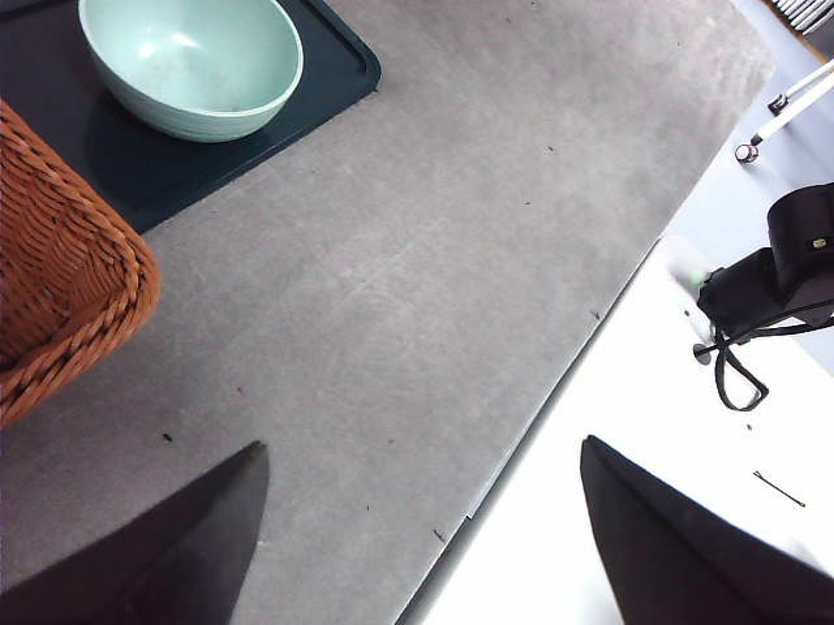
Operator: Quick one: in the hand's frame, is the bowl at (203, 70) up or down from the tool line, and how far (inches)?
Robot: up: 3.3 in
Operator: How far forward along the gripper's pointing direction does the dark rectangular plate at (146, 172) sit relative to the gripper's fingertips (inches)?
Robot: 10.0 in
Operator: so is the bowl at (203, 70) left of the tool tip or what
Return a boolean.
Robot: true
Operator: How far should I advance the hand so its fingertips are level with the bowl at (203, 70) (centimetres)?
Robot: 32.3 cm
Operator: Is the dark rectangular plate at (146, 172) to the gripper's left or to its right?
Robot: left
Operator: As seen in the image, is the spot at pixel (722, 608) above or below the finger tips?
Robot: below
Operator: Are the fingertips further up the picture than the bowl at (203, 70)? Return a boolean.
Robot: false
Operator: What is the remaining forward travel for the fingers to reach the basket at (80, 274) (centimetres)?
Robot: 16.8 cm
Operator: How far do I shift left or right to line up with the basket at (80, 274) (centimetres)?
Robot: left: 16.7 cm
